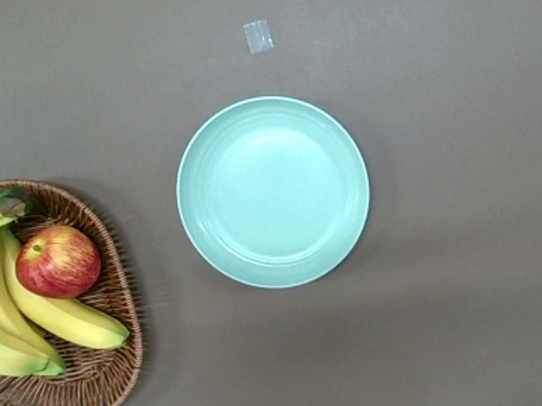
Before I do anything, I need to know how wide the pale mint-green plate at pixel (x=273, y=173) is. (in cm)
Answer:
19.6
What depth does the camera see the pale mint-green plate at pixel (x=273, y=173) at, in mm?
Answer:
571
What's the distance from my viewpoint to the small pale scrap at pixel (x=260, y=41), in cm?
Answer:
55.2
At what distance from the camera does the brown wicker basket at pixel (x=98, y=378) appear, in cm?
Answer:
61.7
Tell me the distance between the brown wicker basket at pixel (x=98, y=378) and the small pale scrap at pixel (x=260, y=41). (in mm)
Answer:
417
